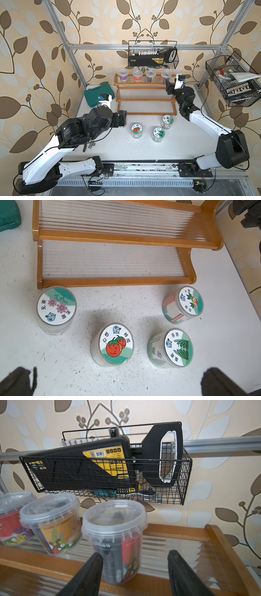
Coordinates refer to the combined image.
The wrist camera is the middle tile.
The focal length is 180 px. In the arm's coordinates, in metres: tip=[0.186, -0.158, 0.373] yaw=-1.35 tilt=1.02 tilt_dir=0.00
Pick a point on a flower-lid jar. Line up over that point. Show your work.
Flower-lid jar: pixel (56, 309)
Where the gripper would land: (61, 382)
Gap right in the image ≈ -0.035 m
Gap up in the image ≈ 0.123 m
Image right, in the arm's axes = (cos(yaw), sin(yaw)) = (cos(-1.35), sin(-1.35)) = (0.219, -0.976)
Image up, in the arm's axes = (-sin(yaw), cos(yaw)) = (0.976, 0.219)
Move = gap right × image right + gap up × image up = -0.035 × (0.219, -0.976) + 0.123 × (0.976, 0.219) = (0.112, 0.061) m
New position = tip + move = (0.186, -0.158) + (0.112, 0.061) = (0.298, -0.097) m
Length of the move = √(0.112² + 0.061²) = 0.128 m
Lined up before the move (within 0.02 m)? 0.128 ≥ 0.02, so no
